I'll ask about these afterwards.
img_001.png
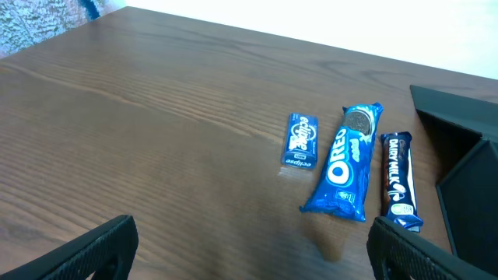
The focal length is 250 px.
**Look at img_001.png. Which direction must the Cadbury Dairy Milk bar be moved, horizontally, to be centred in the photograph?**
Left.

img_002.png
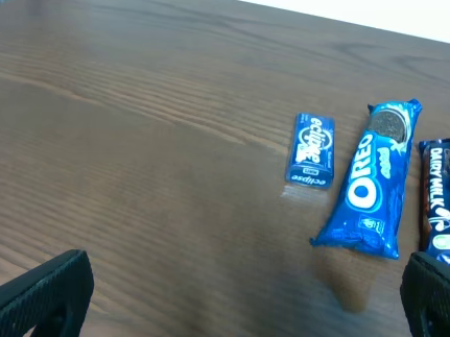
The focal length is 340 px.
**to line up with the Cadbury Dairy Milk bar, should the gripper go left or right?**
Right.

